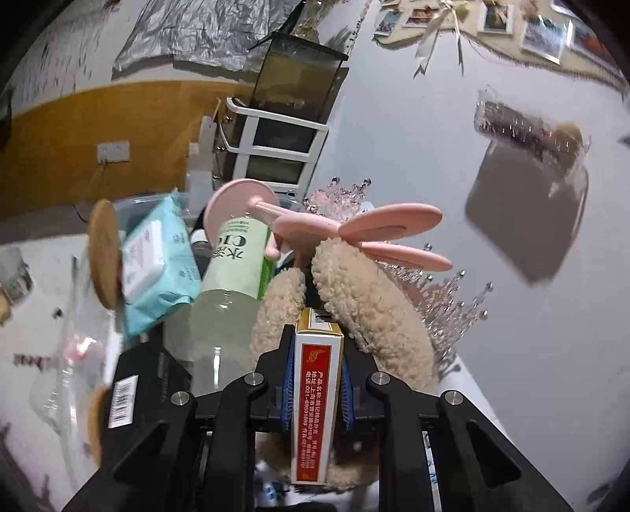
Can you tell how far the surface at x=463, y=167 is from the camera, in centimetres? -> About 26 cm from the camera.
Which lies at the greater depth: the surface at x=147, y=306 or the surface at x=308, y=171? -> The surface at x=308, y=171 is farther.
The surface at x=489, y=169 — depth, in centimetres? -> Depth: 23 cm.
